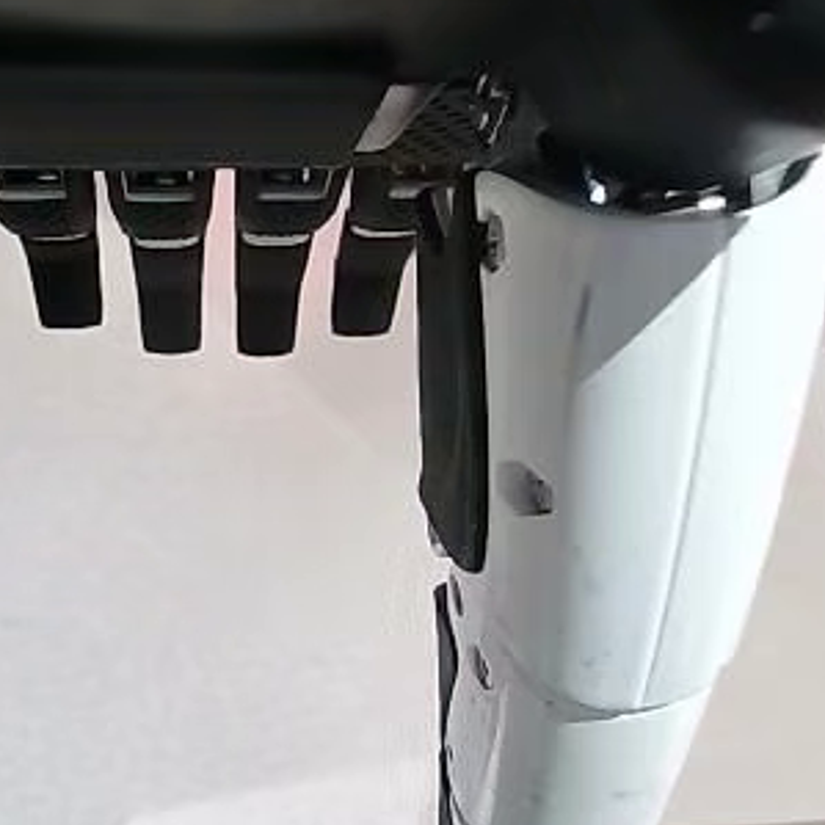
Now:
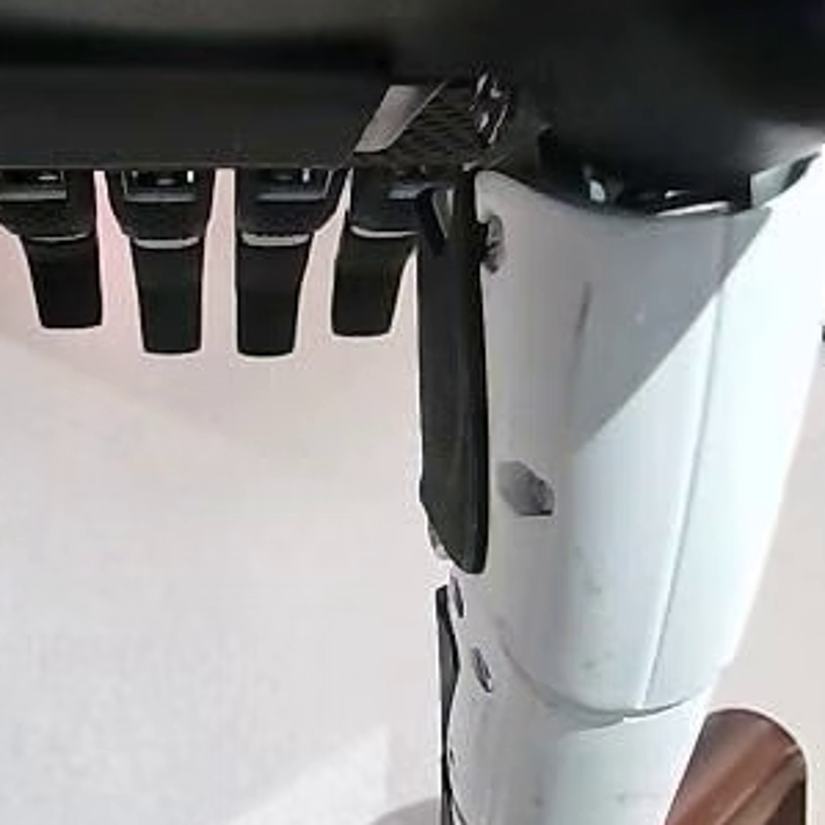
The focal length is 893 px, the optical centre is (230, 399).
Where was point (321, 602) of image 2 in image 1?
[397, 611]
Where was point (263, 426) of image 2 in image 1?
[382, 423]
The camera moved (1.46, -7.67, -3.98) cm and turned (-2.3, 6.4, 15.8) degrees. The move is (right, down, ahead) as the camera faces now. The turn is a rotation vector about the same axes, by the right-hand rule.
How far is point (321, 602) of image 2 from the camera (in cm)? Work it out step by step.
In image 1: (397, 611)
Lens distortion: small
Without the rotation = (397, 611) rotated by (2.3, -6.4, -15.8) degrees = (341, 532)
Shift in y = 532 - 602 = -70 px
Pixels from centre = 532 - 399 = 133 px
Depth = (focal length * move down - pixels from centre * move ahead) / shift = (893 * (-7.67) - 133 * (-3.98)) / (-70) = (-6849.31 - (-529.34)) / (-70) = -6319.97 / (-70) = 90.3 cm
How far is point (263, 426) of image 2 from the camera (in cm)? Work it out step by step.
In image 1: (382, 423)
Lens distortion: small
Without the rotation = (382, 423) rotated by (2.3, -6.4, -15.8) degrees = (278, 359)
Shift in y = 359 - 426 = -67 px
Pixels from centre = 359 - 399 = -40 px
Depth = (focal length * move down - pixels from centre * move ahead) / shift = (893 * (-7.67) - (-40) * (-3.98)) / (-67) = (-6849.31 - 159.2) / (-67) = -7008.51 / (-67) = 104.6 cm
